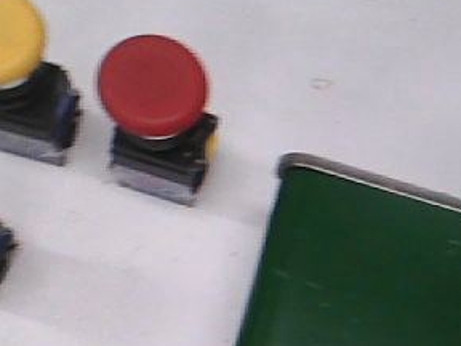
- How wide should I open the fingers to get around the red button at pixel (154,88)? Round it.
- I'd put it at 4 cm.
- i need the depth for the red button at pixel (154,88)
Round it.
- 27 cm, roughly.
